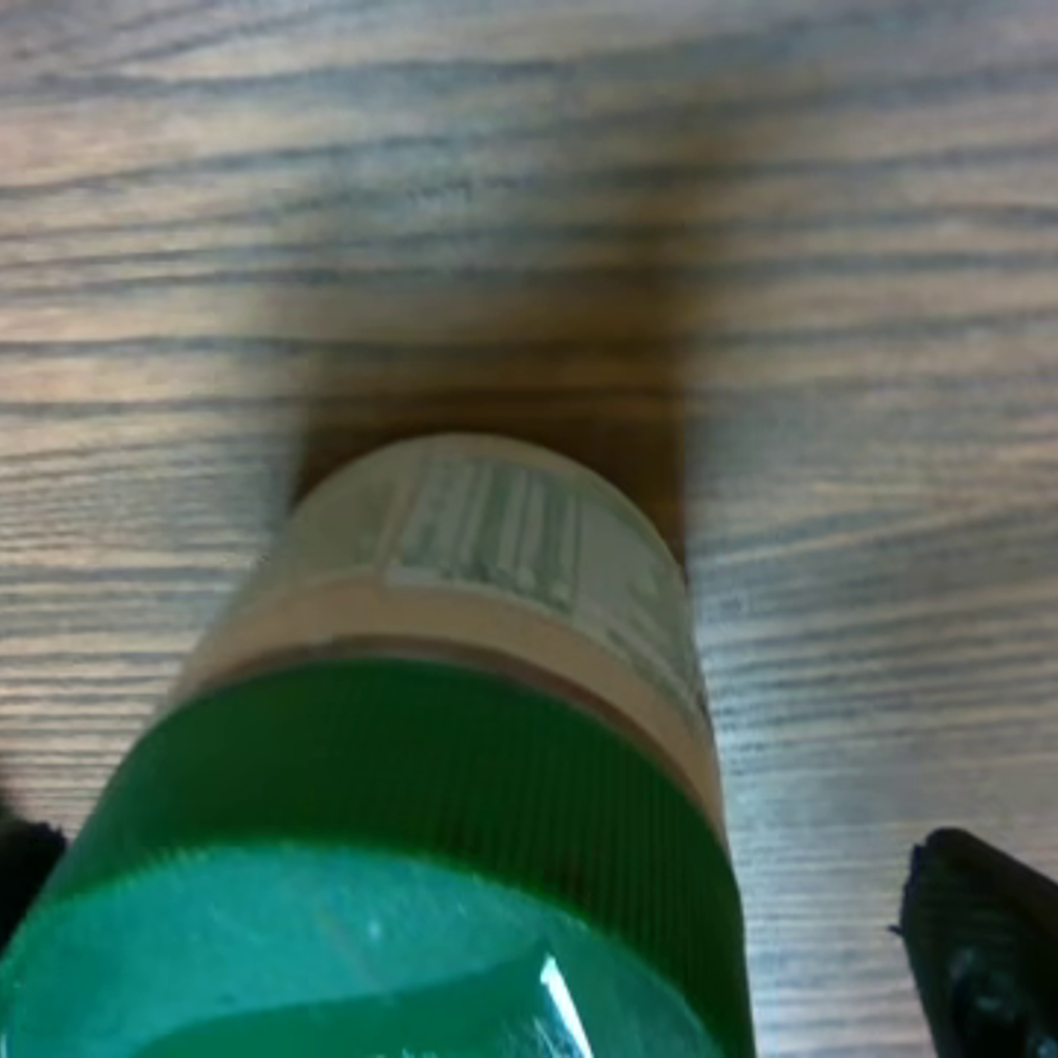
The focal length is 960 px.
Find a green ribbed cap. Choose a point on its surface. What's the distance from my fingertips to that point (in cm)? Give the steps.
Where the fingertips would meet: at (486, 875), depth ≈ 9.5 cm
Green ribbed cap: at (389, 865), depth ≈ 6.5 cm
Ahead = object depth - fingertip depth = 6.5 - 9.5 = -3.0 cm
Right of the fingertips ≈ -0.7 cm
Down from the fingertips ≈ -1.2 cm
Distance = sqrt(ahead^2 + right^2 + down^2) = sqrt((-3.0)^2 + (-0.7)^2 + (-1.2)^2) = 3.3 cm
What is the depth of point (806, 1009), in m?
0.183
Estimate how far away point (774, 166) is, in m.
0.121
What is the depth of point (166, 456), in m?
0.147
